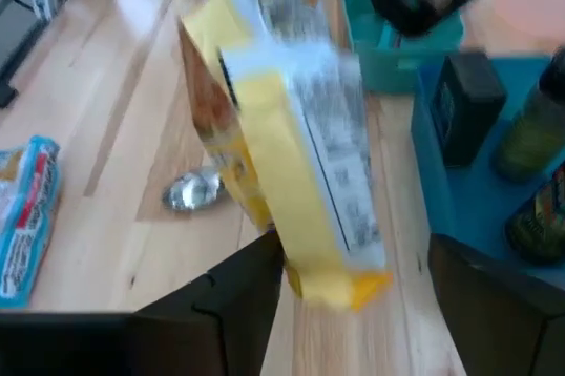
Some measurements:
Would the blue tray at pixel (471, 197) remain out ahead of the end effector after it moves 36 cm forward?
No
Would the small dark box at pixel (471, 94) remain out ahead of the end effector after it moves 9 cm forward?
Yes
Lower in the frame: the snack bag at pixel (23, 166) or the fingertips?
In the frame, the fingertips appear lower than the snack bag at pixel (23, 166).
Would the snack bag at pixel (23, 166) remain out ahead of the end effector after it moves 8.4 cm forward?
Yes
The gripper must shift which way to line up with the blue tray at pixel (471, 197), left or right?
To bring the tool in line with the blue tray at pixel (471, 197), nudge it right.
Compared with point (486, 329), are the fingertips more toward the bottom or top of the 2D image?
The fingertips are closer to the top edge than point (486, 329).
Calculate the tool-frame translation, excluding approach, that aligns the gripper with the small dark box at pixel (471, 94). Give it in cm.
Aligning the claw with the small dark box at pixel (471, 94) in the gripper's frame takes 8.8 cm right and 3.5 cm up.
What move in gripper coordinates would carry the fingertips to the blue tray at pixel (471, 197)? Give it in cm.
Measured from the fingertips in the gripper's own frame, the blue tray at pixel (471, 197) lies 11.0 cm right, 5.2 cm down and 17.0 cm forward.
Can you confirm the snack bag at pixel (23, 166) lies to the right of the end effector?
No
